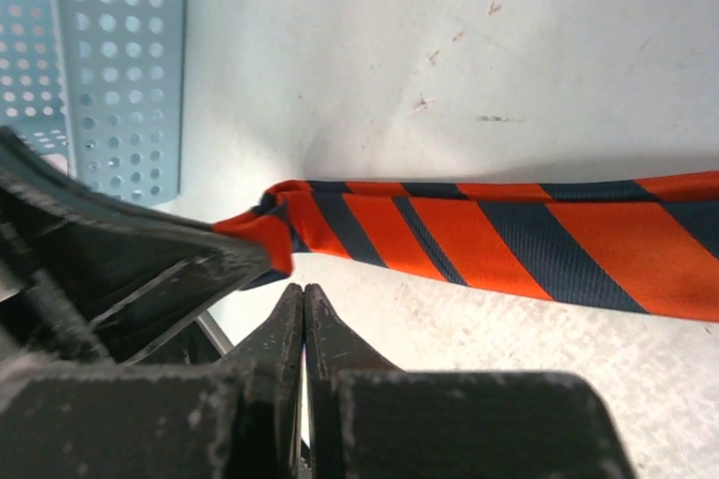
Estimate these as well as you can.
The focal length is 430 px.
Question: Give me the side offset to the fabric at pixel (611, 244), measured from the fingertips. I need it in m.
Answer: 0.096m right

